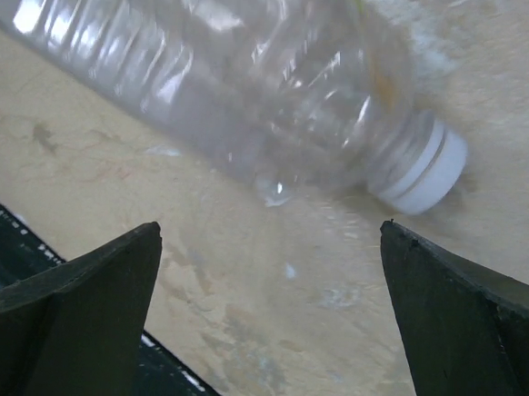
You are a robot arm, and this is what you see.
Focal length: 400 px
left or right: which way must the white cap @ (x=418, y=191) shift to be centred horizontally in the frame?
left
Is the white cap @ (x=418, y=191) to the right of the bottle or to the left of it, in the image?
right
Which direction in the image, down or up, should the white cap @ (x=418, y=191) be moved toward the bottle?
up
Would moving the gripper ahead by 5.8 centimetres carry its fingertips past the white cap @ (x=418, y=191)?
yes
